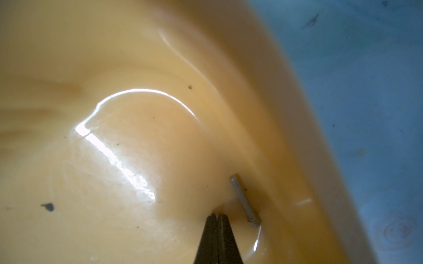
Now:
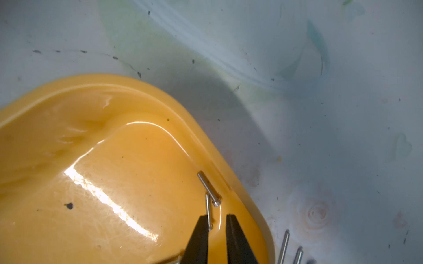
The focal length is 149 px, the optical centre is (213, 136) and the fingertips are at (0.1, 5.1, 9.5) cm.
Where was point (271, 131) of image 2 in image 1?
[355, 105]
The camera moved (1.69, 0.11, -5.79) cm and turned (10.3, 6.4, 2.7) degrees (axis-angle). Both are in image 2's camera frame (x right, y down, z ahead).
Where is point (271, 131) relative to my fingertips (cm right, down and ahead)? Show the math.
In image 1: (355, 105)
Lens distortion: small
With the camera's turn undone = (355, 105) rotated by (-10.3, -6.4, -2.7) degrees = (323, 128)
Parallax in x = 323 - 271 = 52 px
Pixels from centre = 323 - 213 = 110 px
Depth = (focal length · move right - pixels from centre · move ahead) / parallax = (149 · 1.69 - 110 · (-5.79)) / 52 = (251.81 - (-636.9)) / 52 = 888.71 / 52 = 17.1 cm
Right of the camera = (x - centre x) · depth / focal length = (271 - 213) · 17.1 / 149 = 6.7 cm
Down from the camera = (y - centre y) · depth / focal length = (131 - 136) · 17.1 / 149 = -0.6 cm
From the fingertips = (right, down, depth) - fingertips = (6.7, -0.6, 17.1) - (0.1, 5.1, 9.5) = (6.6, -5.7, 7.6) cm
Would the fingertips close on that exact spot? no
